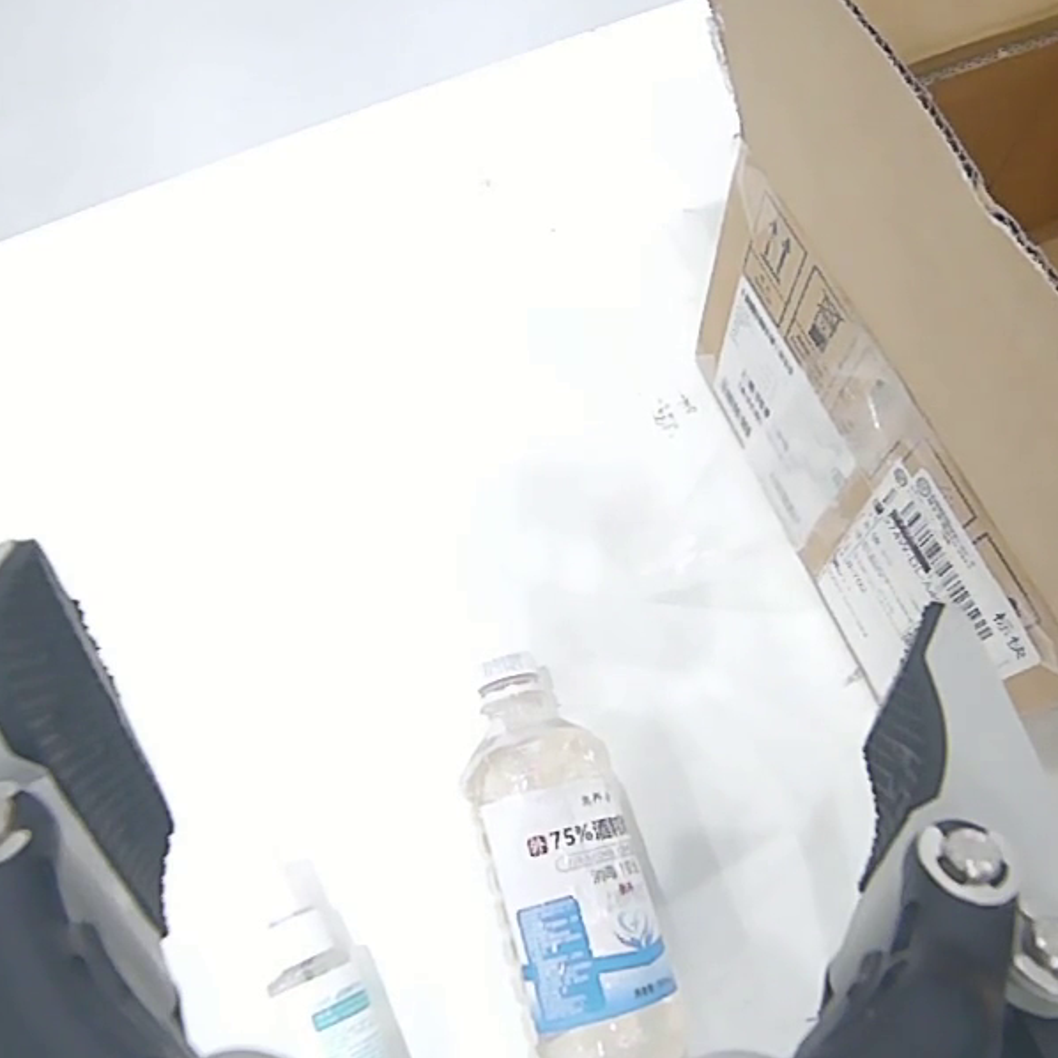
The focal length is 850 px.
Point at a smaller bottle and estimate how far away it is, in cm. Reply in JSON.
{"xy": [326, 993], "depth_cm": 35.5}
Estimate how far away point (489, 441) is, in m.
0.47
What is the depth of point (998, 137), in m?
0.38
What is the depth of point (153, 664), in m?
0.44
